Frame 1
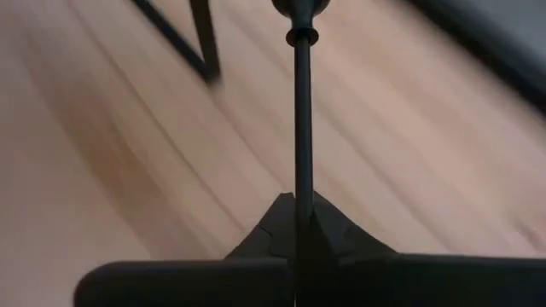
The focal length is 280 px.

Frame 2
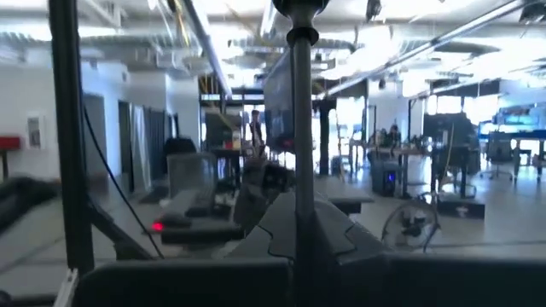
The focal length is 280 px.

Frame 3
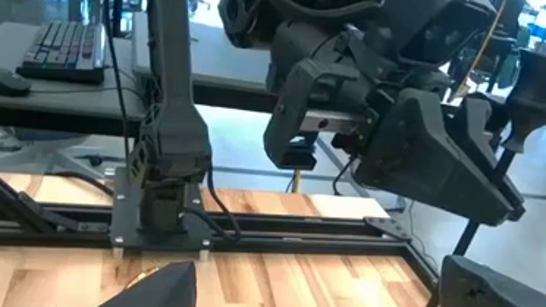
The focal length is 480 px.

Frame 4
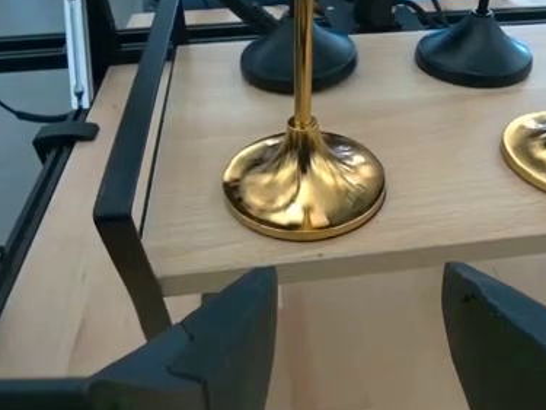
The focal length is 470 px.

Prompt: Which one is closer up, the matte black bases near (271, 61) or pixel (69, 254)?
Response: The matte black bases near (271, 61).

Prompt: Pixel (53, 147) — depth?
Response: Approximately 50.1 centimeters.

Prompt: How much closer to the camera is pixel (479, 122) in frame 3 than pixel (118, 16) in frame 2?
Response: 356.5 centimeters.

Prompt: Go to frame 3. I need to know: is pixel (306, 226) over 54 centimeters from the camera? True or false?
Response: True.

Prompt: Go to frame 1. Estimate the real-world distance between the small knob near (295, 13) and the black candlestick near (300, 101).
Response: Approximately 3.7 centimeters.

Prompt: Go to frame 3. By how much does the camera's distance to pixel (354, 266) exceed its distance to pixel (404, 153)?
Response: Approximately 40.9 centimeters.

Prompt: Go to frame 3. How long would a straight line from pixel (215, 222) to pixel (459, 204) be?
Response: Approximately 45.4 centimeters.

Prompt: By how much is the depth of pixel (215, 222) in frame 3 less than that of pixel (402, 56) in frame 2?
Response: 416.3 centimeters.

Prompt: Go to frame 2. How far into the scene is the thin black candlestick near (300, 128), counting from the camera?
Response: Approximately 9.5 centimeters.

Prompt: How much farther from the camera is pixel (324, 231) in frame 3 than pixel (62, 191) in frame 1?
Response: 55.1 centimeters.

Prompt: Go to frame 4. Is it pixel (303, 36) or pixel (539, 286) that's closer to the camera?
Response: Pixel (303, 36).

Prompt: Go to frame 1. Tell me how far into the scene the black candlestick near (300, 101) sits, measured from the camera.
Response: Approximately 9.7 centimeters.

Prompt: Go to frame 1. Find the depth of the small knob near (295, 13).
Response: Approximately 10.6 centimeters.

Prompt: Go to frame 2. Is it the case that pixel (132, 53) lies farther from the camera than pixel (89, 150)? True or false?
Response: True.

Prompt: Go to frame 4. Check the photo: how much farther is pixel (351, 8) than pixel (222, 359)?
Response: Approximately 60.3 centimeters.

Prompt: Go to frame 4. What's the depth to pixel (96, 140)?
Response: Approximately 51.4 centimeters.

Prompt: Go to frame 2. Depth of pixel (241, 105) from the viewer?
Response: Approximately 477.0 centimeters.

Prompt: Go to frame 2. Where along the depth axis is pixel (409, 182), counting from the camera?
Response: Approximately 487.0 centimeters.

